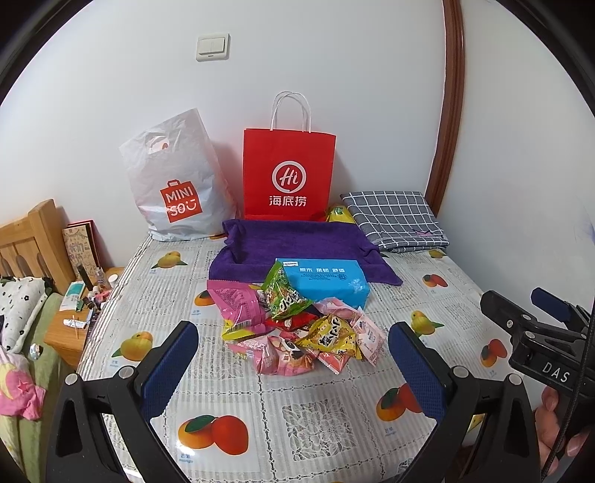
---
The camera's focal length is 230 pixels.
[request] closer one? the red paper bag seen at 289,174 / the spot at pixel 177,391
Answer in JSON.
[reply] {"answer": "spot at pixel 177,391"}
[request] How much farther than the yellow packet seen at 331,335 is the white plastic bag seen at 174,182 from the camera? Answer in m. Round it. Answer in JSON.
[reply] {"answer_m": 0.19}
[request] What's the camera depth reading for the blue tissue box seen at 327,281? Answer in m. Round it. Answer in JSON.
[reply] {"answer_m": 0.37}
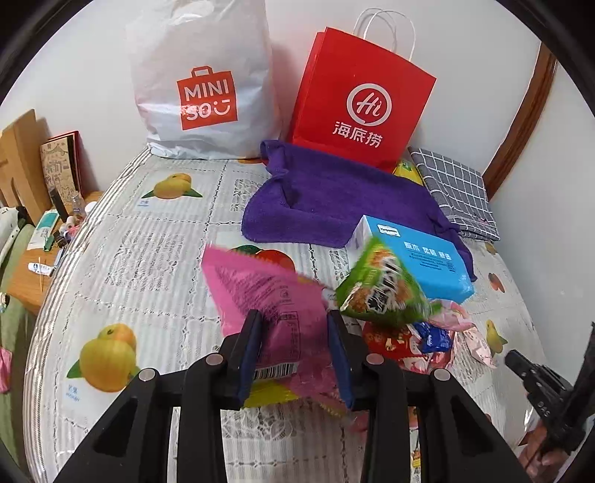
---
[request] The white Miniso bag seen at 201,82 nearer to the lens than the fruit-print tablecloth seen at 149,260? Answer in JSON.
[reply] {"answer": false}
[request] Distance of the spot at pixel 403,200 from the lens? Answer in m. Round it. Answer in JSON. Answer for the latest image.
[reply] {"answer_m": 0.42}
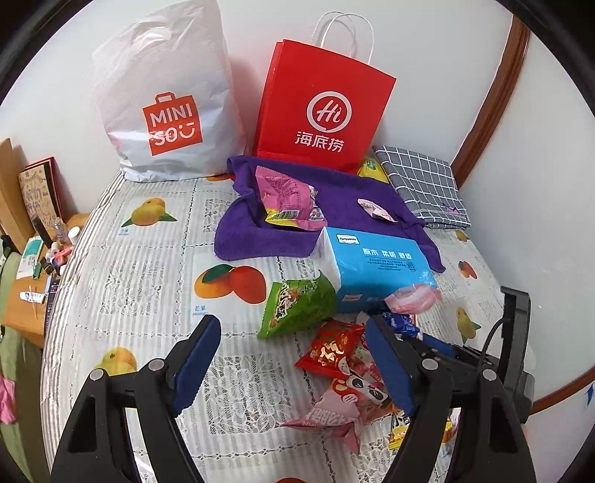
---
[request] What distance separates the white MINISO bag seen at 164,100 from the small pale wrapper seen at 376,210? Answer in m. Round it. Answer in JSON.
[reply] {"answer_m": 0.41}
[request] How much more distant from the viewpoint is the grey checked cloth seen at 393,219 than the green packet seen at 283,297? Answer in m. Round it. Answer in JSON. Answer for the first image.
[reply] {"answer_m": 0.36}
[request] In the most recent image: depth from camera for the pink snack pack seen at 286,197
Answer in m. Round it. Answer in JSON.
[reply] {"answer_m": 0.31}
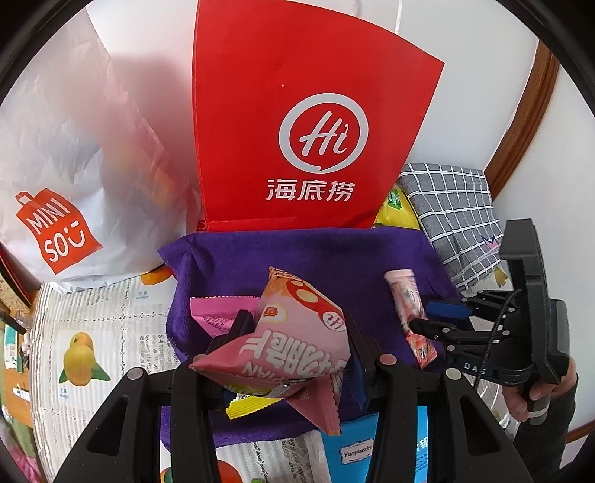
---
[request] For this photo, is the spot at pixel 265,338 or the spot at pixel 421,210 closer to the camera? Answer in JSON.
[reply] {"answer": "spot at pixel 265,338"}
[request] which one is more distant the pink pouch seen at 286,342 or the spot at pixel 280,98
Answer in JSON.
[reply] {"answer": "spot at pixel 280,98"}
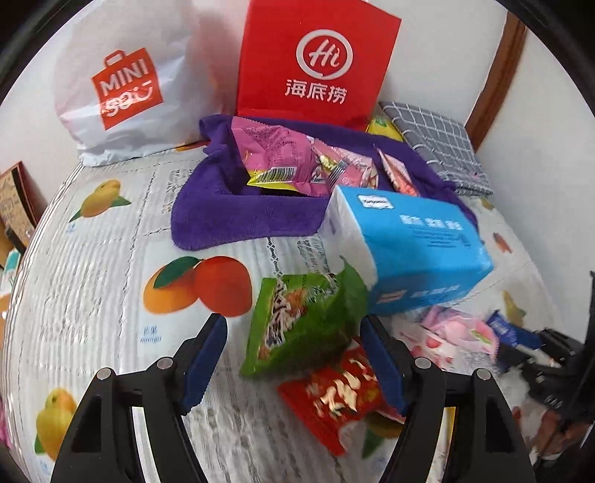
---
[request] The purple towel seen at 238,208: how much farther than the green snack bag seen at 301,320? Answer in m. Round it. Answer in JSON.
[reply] {"answer_m": 0.06}
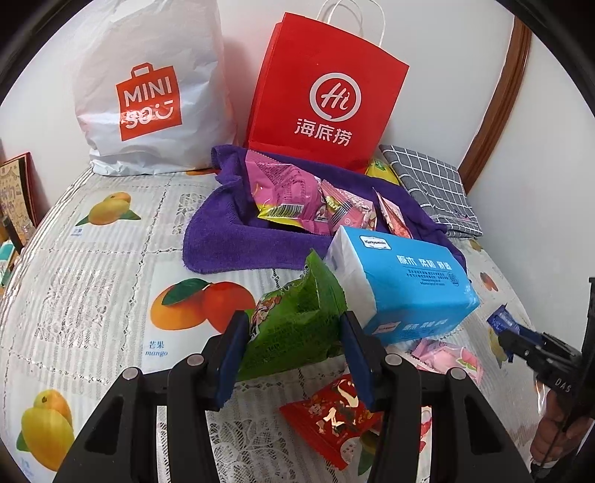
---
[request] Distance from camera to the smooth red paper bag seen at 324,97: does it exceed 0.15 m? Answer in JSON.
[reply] {"answer": true}
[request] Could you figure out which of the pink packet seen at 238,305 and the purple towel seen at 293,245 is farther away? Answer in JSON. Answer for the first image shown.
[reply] {"answer": "purple towel"}
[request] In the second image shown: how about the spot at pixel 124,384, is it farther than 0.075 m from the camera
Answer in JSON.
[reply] {"answer": true}
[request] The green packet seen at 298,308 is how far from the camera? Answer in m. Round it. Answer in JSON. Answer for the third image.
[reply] {"answer_m": 0.21}
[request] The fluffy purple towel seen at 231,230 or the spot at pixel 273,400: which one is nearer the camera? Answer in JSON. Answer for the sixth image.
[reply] {"answer": "spot at pixel 273,400"}
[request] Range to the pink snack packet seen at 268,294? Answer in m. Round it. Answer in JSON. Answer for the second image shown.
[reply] {"answer_m": 0.12}
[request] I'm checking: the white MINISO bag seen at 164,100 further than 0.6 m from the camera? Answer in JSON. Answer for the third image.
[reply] {"answer": false}
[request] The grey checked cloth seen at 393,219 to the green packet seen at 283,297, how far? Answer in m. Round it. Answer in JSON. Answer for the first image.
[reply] {"answer_m": 0.52}
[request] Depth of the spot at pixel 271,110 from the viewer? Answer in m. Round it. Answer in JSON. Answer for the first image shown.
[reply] {"answer_m": 0.53}
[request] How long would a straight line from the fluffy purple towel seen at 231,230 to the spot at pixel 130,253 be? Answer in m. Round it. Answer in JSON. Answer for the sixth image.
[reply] {"answer_m": 0.10}
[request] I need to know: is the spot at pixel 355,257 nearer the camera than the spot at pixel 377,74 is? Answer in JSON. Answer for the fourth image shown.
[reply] {"answer": false}
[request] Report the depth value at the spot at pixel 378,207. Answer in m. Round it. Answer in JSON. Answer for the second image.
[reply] {"answer_m": 0.37}
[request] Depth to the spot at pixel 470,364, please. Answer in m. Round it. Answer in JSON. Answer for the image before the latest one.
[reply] {"answer_m": 0.15}
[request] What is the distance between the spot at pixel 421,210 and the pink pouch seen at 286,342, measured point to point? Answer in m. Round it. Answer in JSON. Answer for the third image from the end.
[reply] {"answer_m": 0.33}
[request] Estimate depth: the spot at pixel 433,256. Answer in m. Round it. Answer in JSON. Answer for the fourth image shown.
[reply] {"answer_m": 0.29}
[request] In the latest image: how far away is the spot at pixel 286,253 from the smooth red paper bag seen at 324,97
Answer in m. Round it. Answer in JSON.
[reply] {"answer_m": 0.26}
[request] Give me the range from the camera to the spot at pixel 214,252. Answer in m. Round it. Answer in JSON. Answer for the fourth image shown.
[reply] {"answer_m": 0.25}
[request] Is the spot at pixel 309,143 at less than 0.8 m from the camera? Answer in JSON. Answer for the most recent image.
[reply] {"answer": true}
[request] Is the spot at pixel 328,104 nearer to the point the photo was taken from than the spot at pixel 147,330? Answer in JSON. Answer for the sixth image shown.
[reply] {"answer": false}
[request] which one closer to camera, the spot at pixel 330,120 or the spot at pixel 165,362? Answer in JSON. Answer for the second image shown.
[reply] {"answer": "spot at pixel 165,362"}
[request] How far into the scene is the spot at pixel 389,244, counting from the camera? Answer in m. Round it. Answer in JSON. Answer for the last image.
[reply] {"answer_m": 0.18}
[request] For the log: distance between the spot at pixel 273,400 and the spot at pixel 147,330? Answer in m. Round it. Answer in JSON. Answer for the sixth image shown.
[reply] {"answer_m": 0.10}
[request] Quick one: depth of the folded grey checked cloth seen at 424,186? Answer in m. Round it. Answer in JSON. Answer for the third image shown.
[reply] {"answer_m": 0.53}
